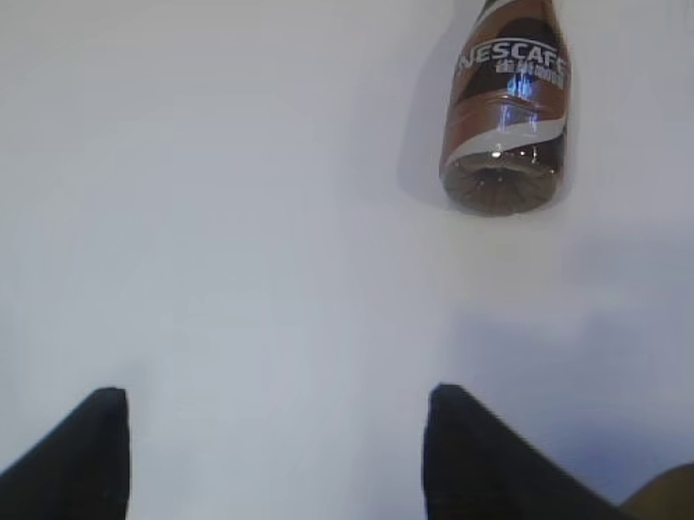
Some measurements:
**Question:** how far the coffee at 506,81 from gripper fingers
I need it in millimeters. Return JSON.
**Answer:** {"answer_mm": 265}

